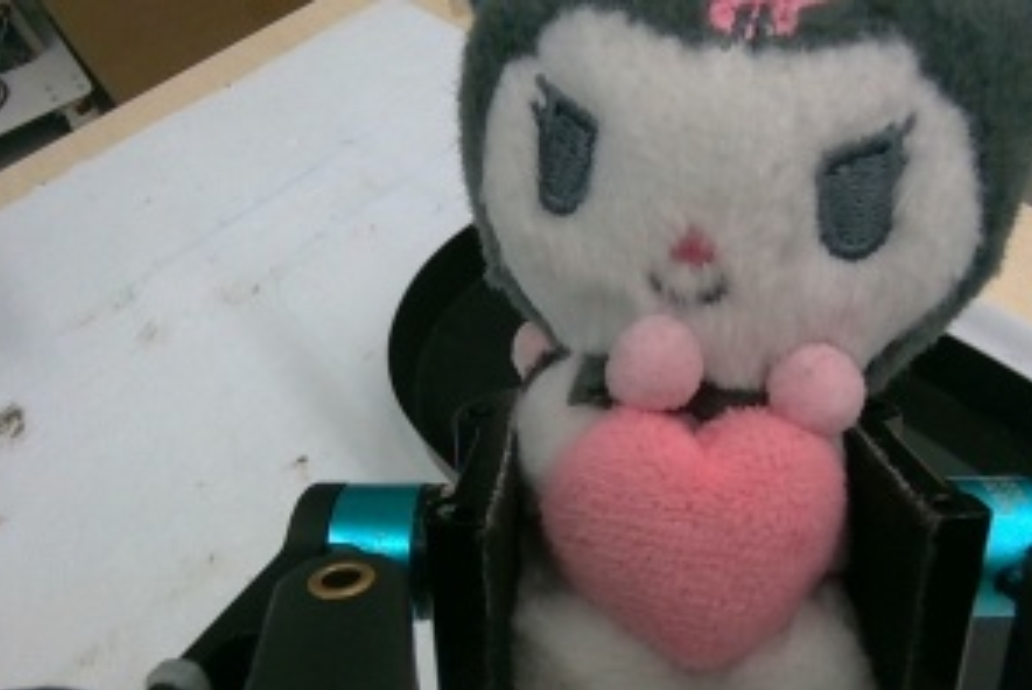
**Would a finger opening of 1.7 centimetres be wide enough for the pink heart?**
no

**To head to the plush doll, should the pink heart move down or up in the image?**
up

